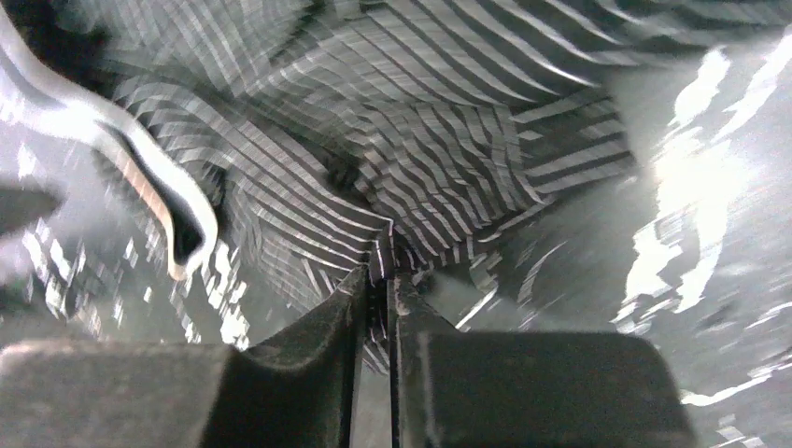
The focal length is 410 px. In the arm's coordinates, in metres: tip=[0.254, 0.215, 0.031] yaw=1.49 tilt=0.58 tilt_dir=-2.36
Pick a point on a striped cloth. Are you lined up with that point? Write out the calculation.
Striped cloth: pixel (441, 91)
Spot straight below the gripper: (388, 261)
Gap right in the image ≈ 0.017 m
Gap up in the image ≈ 0.065 m
Image right, in the arm's axes = (cos(yaw), sin(yaw)) = (cos(1.49), sin(1.49)) = (0.081, 0.997)
Image up, in the arm's axes = (-sin(yaw), cos(yaw)) = (-0.997, 0.081)
Move = gap right · image right + gap up · image up = 0.017 · (0.081, 0.997) + 0.065 · (-0.997, 0.081) = (-0.063, 0.022) m
New position = tip + move = (0.254, 0.215) + (-0.063, 0.022) = (0.191, 0.237) m
Distance to move = √((-0.063)² + 0.022²) = 0.067 m
Lined up (within 0.02 m)? 0.067 ≥ 0.02, so no
